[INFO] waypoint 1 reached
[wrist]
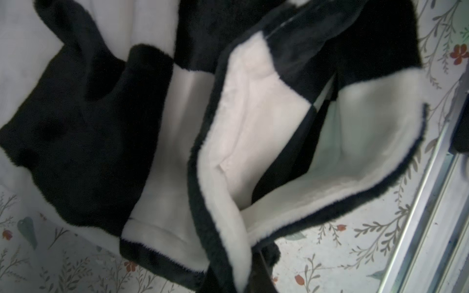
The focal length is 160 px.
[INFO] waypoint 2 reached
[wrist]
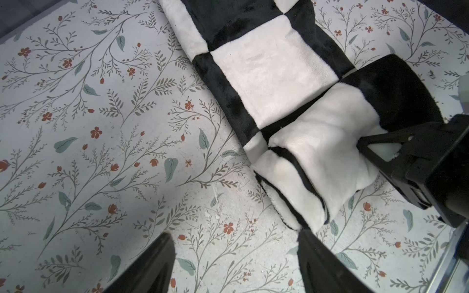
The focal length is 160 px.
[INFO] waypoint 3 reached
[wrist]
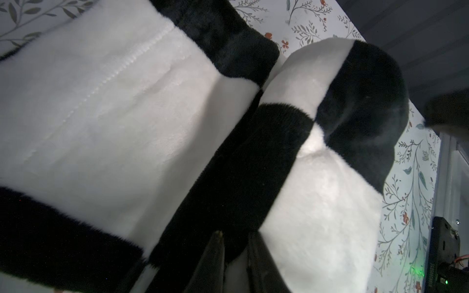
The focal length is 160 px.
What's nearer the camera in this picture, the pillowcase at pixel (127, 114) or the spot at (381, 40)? The pillowcase at pixel (127, 114)
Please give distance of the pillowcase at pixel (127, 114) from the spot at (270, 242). 11.4 centimeters
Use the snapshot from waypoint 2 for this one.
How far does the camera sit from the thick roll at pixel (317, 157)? 18.1 centimeters
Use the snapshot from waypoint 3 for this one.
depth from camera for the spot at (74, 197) 9.7 centimeters
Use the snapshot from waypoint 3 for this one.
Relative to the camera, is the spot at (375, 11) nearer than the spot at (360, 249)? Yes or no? No
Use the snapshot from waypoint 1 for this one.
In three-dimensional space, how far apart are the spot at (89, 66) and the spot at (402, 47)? 19.9 centimeters
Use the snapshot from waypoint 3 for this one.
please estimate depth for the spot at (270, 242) 8.3 centimeters
